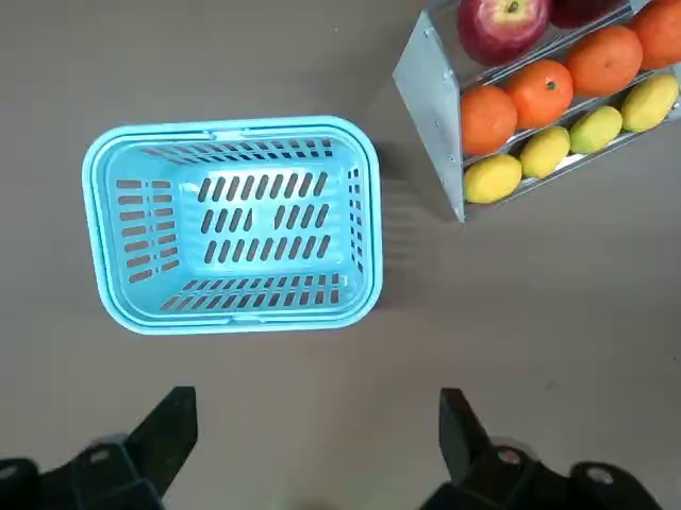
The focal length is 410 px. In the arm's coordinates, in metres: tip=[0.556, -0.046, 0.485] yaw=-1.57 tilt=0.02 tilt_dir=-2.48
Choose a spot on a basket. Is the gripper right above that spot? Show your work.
Basket: pixel (361, 213)
Where the gripper would land: (338, 249)
Offset right in the image ~ 0.030 m
Offset up in the image ~ 0.058 m
Image right, in the arm's axes = (cos(yaw), sin(yaw)) = (cos(-1.57), sin(-1.57)) = (0.001, -1.000)
Image up, in the arm's axes = (-sin(yaw), cos(yaw)) = (1.000, 0.001)
Move = offset right * image right + offset up * image up = 0.030 * (0.001, -1.000) + 0.058 * (1.000, 0.001) = (0.058, -0.030) m
New position = tip + move = (0.556, -0.046) + (0.058, -0.030) = (0.614, -0.076) m
Length of the move = sqrt(0.058**2 + (-0.030)**2) = 0.065 m
Lined up (within 0.02 m)? 0.065 >= 0.02, so no
